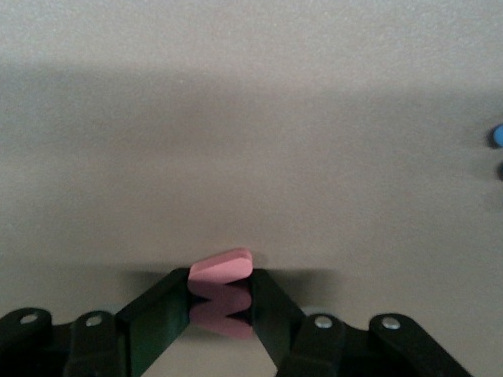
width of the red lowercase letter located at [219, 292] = 0.022 meters
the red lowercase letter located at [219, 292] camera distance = 0.141 meters
